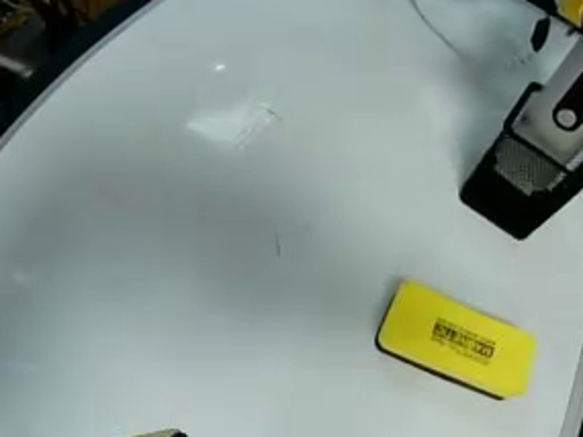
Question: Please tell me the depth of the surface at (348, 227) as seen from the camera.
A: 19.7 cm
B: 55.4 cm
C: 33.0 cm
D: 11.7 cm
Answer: C: 33.0 cm

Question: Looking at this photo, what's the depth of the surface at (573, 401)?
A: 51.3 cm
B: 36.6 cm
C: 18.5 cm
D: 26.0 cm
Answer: D: 26.0 cm

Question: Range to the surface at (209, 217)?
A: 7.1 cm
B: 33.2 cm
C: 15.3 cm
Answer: B: 33.2 cm

